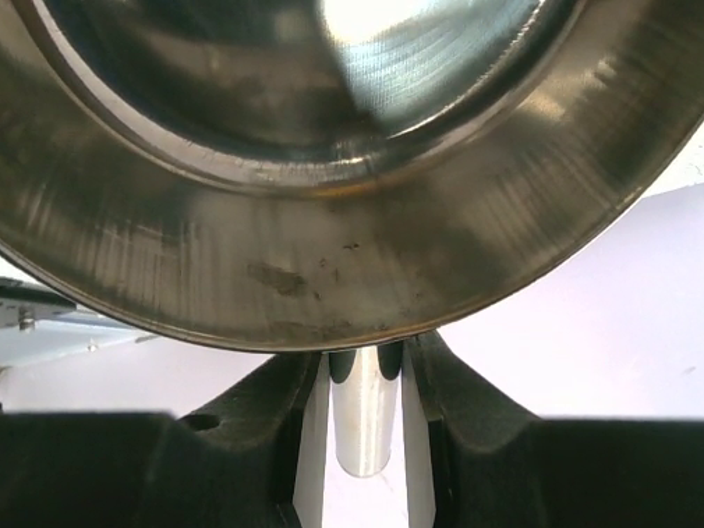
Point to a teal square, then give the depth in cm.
The camera can't see the teal square from here.

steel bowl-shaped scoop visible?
Yep

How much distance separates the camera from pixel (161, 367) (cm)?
60.8cm

